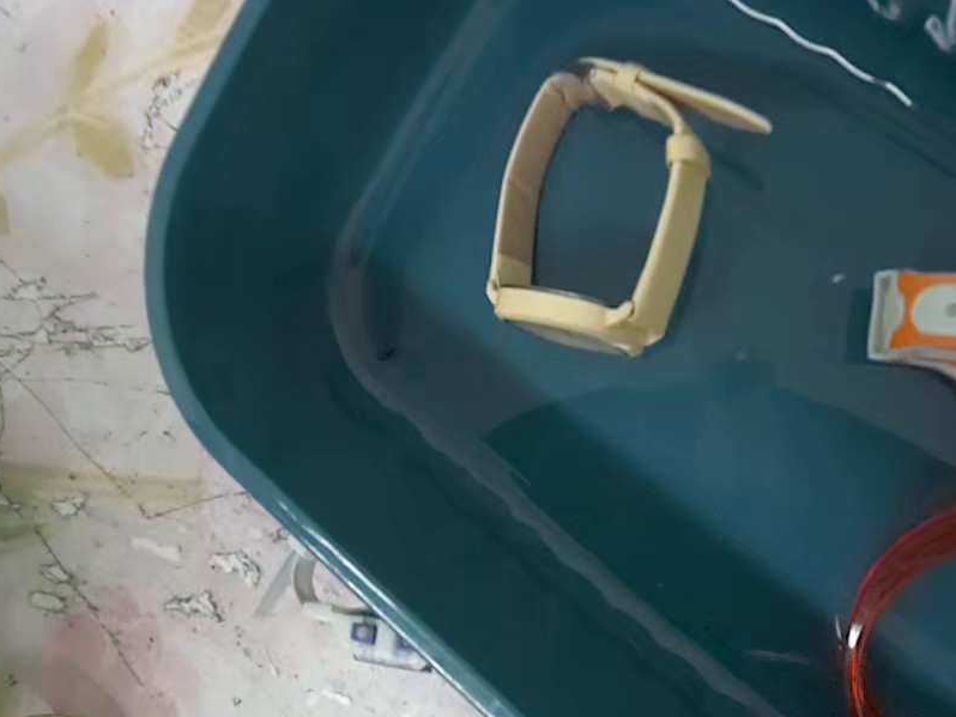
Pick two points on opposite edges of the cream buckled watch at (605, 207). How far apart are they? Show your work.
Real size ≈ 6.4 cm
Opposite edges: (542, 335), (670, 78)
Size in the image = sqrt((670 - 542)^2 + (335 - 78)^2) = 287 px
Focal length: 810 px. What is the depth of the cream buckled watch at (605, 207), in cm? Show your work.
Distance = focal length * real size / size in the image = 810 * 6.4 / 287 = 18.1 cm
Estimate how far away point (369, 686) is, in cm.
23.2
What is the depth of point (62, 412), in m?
0.266
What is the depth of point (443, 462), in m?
0.216
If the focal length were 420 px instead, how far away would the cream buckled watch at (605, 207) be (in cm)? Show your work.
Distance = focal length * real size / size in the image = 420 * 6.4 / 287 = 9.4 cm
